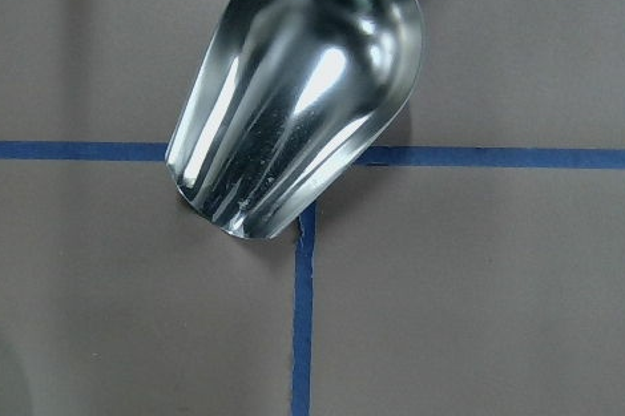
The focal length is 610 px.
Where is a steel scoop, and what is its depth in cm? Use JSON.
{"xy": [311, 63], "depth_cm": 30.2}
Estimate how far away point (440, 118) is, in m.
0.321
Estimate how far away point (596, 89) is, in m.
0.314
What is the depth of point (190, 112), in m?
0.312
